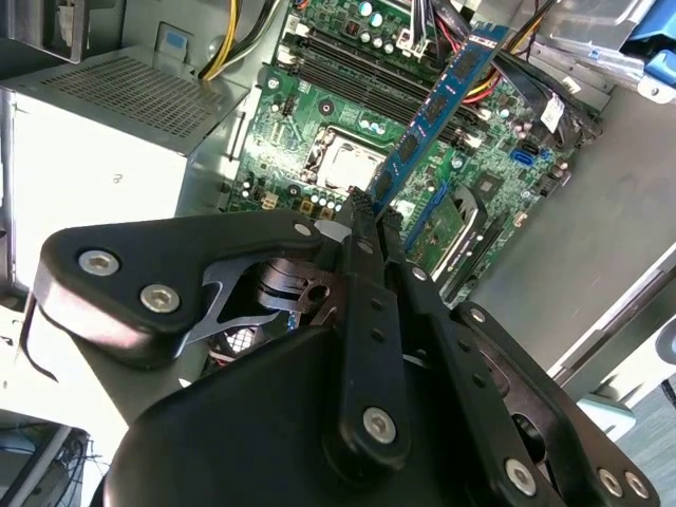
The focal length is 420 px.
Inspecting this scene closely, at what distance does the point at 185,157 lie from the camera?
0.195 metres

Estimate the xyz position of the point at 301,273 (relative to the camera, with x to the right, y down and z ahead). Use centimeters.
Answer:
(-0.9, 0.6, 11.1)

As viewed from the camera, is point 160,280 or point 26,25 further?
point 26,25

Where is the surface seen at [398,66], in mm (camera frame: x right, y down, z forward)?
(44, -131, 295)

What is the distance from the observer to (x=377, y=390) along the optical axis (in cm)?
7.0

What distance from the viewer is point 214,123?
241mm

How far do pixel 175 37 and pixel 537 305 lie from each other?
335mm

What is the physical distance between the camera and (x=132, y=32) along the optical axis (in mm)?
302

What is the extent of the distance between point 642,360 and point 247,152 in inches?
18.59

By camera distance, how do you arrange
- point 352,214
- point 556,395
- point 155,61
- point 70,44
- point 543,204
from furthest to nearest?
1. point 543,204
2. point 155,61
3. point 70,44
4. point 352,214
5. point 556,395

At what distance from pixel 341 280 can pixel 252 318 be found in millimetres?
29

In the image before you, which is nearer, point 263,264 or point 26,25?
point 263,264

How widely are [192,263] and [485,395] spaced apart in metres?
0.063

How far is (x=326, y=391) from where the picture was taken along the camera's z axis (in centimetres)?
7.3

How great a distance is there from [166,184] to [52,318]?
143mm

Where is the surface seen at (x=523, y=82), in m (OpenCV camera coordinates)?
(0.106, -0.095, 0.235)

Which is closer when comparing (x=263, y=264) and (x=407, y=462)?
(x=407, y=462)

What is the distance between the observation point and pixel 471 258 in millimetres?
381

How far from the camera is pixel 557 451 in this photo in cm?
8.8

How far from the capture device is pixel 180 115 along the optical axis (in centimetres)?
23.1

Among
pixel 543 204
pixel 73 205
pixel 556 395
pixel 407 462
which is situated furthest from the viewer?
pixel 543 204

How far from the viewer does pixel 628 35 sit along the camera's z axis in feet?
0.564

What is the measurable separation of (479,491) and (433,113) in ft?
0.412
